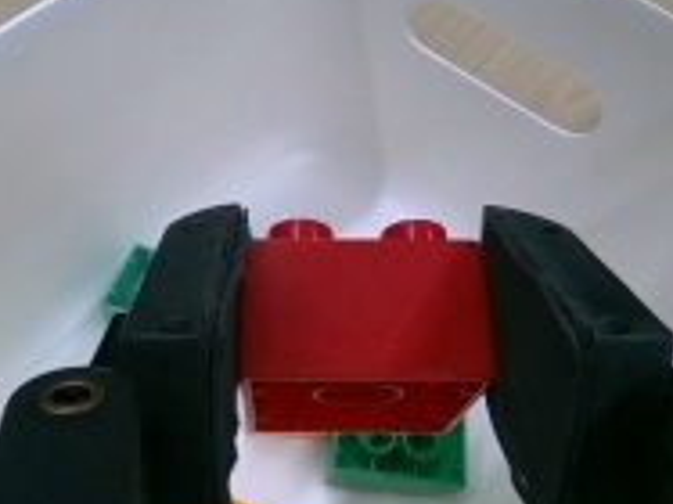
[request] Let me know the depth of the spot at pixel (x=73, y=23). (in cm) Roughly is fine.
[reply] 22
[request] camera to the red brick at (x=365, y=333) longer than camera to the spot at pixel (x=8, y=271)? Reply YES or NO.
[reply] NO
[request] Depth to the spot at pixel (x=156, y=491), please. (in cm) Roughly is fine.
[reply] 8
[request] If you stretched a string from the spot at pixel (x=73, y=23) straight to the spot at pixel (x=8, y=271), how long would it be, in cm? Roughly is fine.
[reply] 9
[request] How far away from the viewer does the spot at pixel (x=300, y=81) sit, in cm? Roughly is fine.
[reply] 34
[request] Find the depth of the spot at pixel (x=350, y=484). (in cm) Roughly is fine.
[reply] 29
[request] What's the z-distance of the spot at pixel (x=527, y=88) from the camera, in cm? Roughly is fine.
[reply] 44
